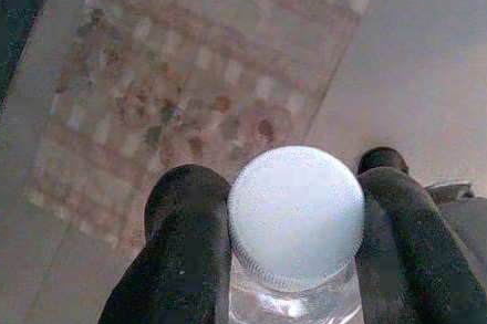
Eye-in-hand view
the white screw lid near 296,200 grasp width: 2.6 centimeters
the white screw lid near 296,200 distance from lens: 8.9 centimeters
